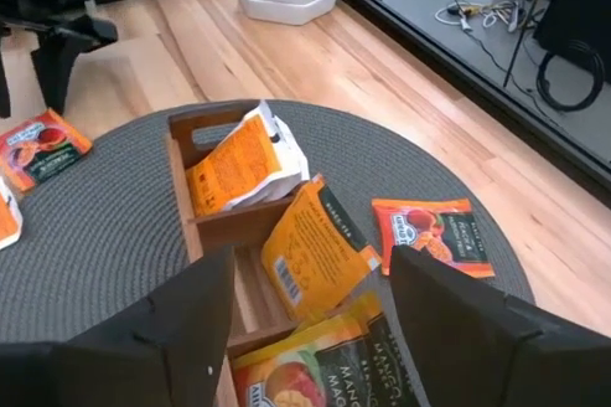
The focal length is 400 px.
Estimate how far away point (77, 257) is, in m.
0.275
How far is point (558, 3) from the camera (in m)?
1.800
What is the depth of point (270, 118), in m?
0.272
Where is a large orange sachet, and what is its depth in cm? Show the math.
Location: (426, 226)
Edge pixels: (382, 238), (480, 238)
Size in the image = 480 − 382 = 98 px
True size ≈ 7.3 cm
Depth = focal length × true size ÷ size in the image = 400 × 7.3 ÷ 98 = 29.8 cm
